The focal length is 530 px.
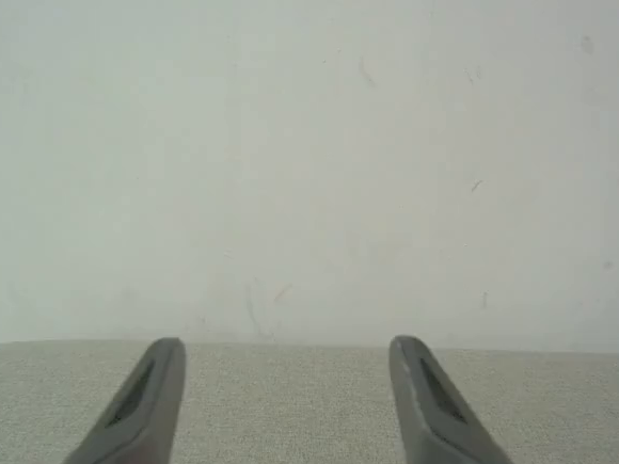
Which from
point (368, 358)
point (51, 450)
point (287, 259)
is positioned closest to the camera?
point (51, 450)

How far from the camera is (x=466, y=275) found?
1.908 ft

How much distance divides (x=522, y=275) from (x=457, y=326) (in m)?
0.092

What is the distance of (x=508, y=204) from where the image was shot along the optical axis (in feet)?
1.811

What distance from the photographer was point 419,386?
0.088m

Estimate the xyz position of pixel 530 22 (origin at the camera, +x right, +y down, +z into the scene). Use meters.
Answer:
(0.199, -0.188, 0.492)

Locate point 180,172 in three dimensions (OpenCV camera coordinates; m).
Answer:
(-0.137, -0.062, 0.560)

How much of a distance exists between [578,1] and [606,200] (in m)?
0.194

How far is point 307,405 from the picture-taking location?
366 millimetres

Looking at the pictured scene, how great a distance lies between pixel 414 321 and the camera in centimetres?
60.3

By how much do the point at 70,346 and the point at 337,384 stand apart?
253 mm

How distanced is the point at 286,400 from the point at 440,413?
31.0 centimetres

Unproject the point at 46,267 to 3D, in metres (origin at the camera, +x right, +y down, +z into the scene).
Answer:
(-0.307, 0.042, 0.607)

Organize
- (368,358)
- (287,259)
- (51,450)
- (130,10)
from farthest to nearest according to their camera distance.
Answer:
(287,259)
(130,10)
(368,358)
(51,450)

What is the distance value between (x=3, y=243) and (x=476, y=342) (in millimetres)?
557

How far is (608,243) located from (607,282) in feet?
0.151

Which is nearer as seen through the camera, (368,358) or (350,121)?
(368,358)

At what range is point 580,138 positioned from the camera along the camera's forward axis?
525 mm

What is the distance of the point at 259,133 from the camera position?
54.1 cm

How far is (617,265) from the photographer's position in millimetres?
568

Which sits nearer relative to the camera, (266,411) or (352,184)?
(266,411)

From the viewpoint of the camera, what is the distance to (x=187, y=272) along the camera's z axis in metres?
0.599
